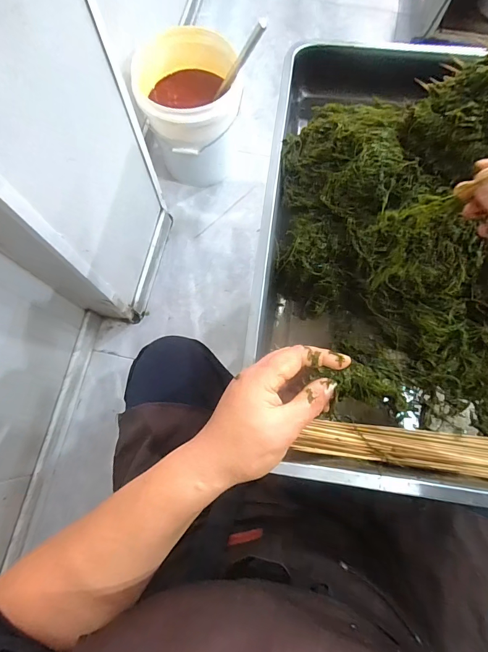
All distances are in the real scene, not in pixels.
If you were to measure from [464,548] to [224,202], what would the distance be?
3.604 ft

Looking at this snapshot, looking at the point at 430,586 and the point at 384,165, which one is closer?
the point at 384,165

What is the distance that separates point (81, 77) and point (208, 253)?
0.625m

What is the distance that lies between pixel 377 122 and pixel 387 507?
515mm

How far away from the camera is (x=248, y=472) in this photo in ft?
0.917

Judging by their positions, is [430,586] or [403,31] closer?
[430,586]

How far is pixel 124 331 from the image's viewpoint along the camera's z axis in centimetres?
109.6

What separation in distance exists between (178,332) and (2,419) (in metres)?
0.493

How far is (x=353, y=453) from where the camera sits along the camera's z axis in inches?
15.62

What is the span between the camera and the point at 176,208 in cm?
122.0

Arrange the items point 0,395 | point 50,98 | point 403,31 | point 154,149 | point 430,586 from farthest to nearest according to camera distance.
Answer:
point 403,31 → point 154,149 → point 0,395 → point 50,98 → point 430,586

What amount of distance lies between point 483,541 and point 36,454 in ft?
3.142

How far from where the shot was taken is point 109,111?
2.327ft

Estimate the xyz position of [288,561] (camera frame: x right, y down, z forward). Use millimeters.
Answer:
(45, 235, 359)

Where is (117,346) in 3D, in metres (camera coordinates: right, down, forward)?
(-0.380, 0.062, 1.081)

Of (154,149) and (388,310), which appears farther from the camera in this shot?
(154,149)

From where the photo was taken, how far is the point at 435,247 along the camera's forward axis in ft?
1.321

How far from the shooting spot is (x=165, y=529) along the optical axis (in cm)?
27.5

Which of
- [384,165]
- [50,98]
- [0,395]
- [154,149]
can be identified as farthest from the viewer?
[154,149]

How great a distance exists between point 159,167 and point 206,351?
96.9 cm

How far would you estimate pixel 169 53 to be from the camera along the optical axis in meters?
1.013

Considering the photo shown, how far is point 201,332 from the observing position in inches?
43.70

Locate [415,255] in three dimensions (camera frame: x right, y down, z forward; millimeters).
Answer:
(197, -81, 413)
